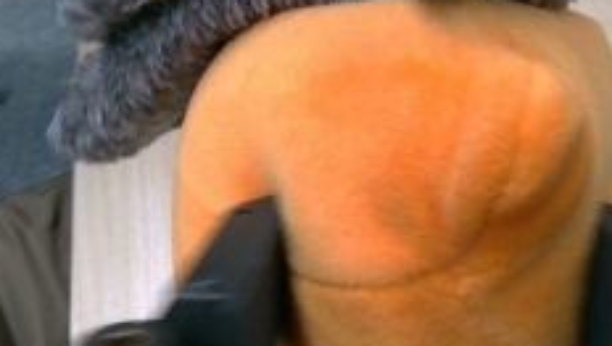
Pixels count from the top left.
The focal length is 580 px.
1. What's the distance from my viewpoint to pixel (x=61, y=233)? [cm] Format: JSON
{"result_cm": 33.5}
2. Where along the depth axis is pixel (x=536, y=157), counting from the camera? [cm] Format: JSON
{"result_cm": 7.2}
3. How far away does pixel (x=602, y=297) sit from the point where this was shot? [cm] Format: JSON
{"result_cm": 8.0}
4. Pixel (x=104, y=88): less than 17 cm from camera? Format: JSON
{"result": true}
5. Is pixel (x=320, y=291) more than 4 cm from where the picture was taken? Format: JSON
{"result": true}
